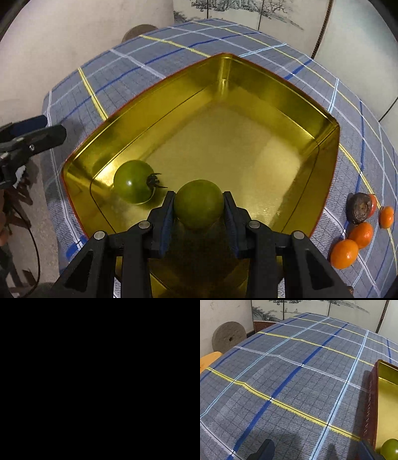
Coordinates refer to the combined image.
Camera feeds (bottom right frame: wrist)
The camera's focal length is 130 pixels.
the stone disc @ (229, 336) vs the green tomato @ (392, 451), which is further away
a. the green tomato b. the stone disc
b.
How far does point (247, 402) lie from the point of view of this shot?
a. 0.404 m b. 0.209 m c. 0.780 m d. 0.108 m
b.
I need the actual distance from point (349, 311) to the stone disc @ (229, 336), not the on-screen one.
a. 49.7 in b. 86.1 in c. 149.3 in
a.
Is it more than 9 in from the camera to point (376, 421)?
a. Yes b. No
b.
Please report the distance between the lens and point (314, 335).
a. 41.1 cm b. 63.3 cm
a.
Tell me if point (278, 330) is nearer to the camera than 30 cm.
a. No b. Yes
a.
